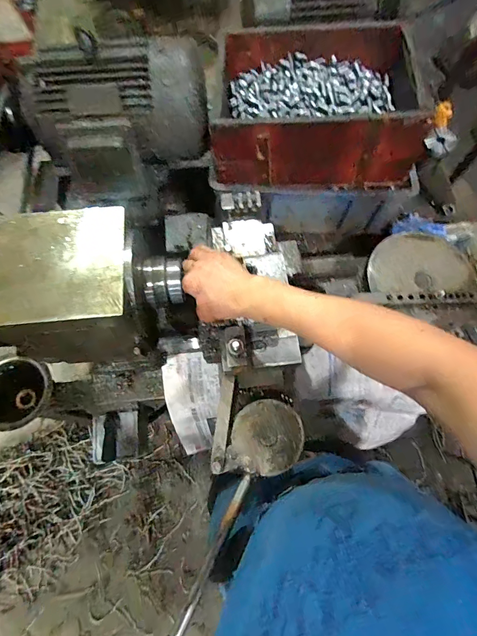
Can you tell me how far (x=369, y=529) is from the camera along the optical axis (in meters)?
0.310

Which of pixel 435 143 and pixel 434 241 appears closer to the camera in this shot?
pixel 434 241

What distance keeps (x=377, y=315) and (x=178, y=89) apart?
20.11 inches

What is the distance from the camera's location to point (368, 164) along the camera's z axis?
64.1cm

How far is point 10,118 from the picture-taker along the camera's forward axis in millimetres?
621

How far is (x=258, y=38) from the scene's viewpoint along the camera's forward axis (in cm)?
66.2

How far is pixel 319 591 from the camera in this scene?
268mm

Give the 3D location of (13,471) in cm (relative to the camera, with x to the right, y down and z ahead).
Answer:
(-72.5, 49.3, 114.7)

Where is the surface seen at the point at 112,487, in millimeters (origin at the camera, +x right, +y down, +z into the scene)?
(-442, 598, 1256)

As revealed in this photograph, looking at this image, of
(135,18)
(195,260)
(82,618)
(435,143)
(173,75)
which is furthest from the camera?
(82,618)

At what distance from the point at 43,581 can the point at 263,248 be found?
1.353 meters

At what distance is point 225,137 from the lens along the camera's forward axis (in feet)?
1.981

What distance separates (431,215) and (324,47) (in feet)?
1.407

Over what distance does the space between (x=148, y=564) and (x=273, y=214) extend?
47.14 inches

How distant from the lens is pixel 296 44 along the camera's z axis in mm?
671

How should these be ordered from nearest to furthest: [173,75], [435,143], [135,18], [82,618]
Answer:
1. [173,75]
2. [435,143]
3. [135,18]
4. [82,618]

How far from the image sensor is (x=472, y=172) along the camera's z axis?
191.9 centimetres

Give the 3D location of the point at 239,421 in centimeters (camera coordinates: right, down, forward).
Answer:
(0.2, 14.7, 50.5)

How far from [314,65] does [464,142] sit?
1.746m

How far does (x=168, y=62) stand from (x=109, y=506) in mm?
1304

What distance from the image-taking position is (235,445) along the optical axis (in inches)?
19.45

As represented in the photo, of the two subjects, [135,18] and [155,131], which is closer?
[155,131]

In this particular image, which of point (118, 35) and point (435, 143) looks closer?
point (435, 143)
